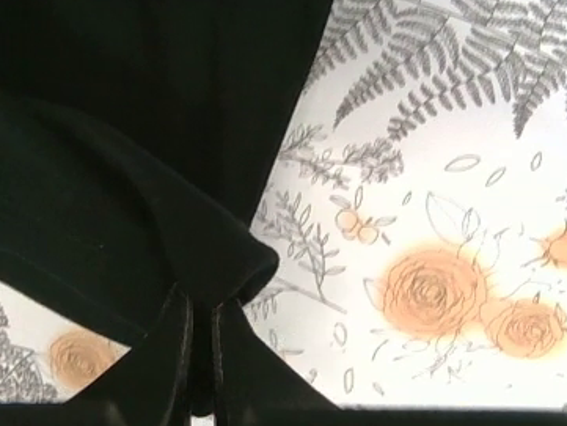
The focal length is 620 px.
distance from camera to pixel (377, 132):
24.6 cm
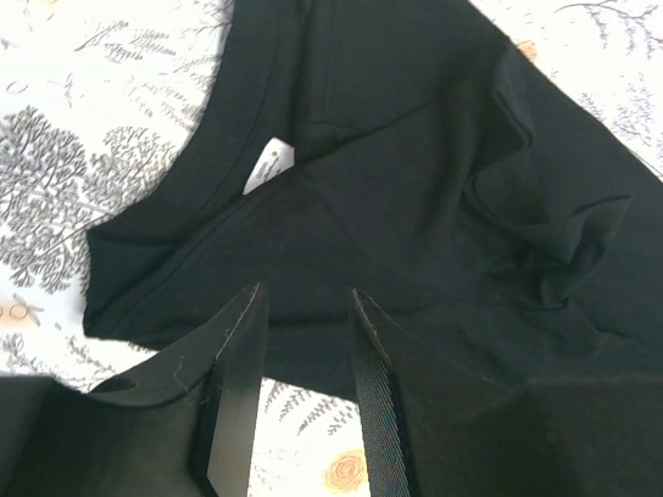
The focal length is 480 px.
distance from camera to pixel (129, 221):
20.2 cm
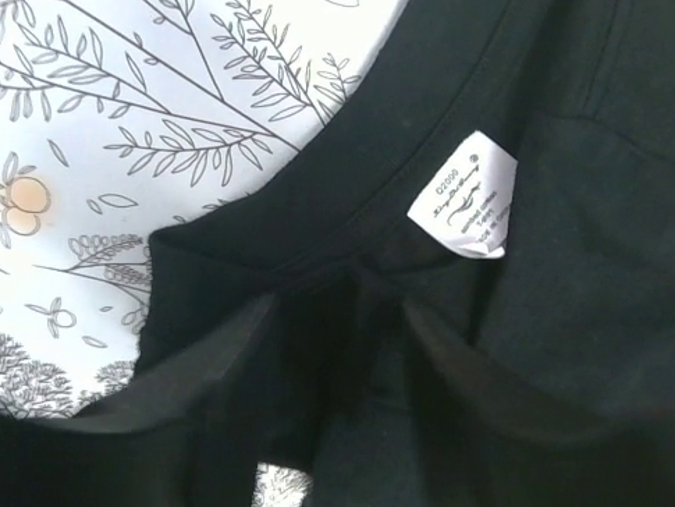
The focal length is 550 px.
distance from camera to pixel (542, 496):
4.9 cm
